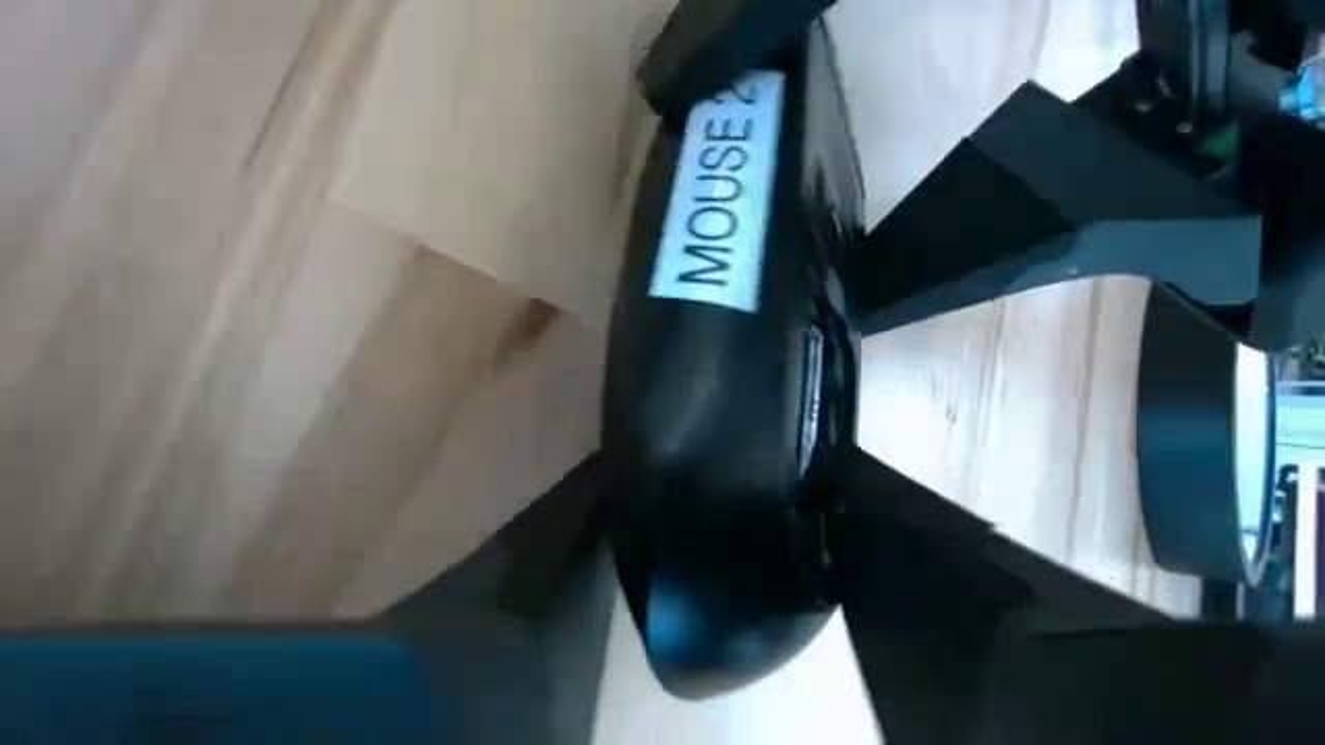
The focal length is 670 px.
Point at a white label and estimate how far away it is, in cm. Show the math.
Position in the image: (715, 228)
Opposite edges: (676, 178), (772, 194)
Size in pixels = √((772 - 676)² + (194 - 178)²) = 97 px
Physical size ≈ 1.3 cm
Depth = focal length · physical size / size in pixels = 670 · 1.3 / 97 = 9.0 cm
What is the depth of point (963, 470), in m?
0.216
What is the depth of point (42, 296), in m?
0.063
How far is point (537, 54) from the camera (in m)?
0.104
